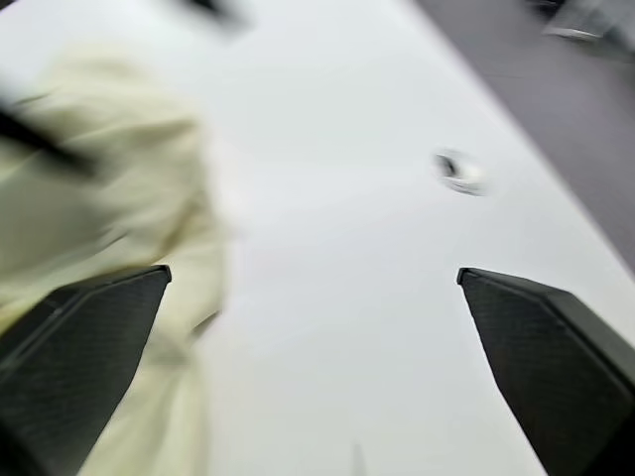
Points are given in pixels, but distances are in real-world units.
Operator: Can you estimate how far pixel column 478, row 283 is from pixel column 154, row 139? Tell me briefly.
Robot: ~7.8 inches
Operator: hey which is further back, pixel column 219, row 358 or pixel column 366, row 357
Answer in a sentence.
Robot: I'd go with pixel column 366, row 357.
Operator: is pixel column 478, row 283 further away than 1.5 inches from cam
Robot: yes
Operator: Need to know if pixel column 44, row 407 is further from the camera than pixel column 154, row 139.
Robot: no
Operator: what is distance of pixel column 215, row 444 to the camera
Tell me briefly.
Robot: Close to 5.7 inches.
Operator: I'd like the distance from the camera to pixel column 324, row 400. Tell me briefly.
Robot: Maybe 6.7 inches.
